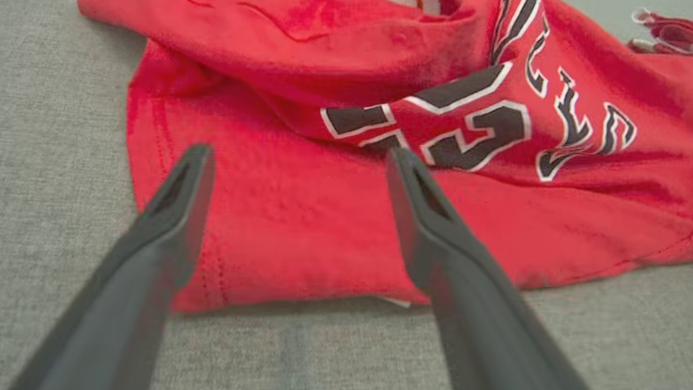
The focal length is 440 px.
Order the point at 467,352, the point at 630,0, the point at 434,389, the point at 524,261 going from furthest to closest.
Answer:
the point at 630,0 → the point at 524,261 → the point at 434,389 → the point at 467,352

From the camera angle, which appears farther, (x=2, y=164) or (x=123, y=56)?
(x=123, y=56)

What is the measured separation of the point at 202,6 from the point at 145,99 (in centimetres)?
4.7

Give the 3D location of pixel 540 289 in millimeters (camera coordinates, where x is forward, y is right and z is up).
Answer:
(206, 83, -40)

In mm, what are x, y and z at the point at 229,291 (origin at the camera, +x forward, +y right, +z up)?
(141, -38, -31)

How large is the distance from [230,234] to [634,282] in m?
0.196

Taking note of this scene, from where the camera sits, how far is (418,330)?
0.170m

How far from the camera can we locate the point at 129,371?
6.5cm

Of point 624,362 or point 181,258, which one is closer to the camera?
point 181,258

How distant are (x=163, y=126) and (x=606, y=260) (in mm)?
208

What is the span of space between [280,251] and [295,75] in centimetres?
6.9

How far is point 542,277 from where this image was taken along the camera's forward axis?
20.1 cm

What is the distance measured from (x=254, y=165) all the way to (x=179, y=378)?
0.268 feet

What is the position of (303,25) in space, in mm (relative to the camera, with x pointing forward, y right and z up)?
(179, -18, 73)

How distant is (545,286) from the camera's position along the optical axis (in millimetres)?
205

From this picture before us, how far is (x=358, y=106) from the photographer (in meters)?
0.185

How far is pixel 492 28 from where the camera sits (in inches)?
7.24

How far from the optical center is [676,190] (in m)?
0.240

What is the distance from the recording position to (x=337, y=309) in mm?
162

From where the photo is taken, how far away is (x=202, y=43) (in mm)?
160

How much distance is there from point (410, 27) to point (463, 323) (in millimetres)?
133

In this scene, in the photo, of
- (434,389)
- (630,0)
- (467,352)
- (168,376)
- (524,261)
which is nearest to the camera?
(467,352)
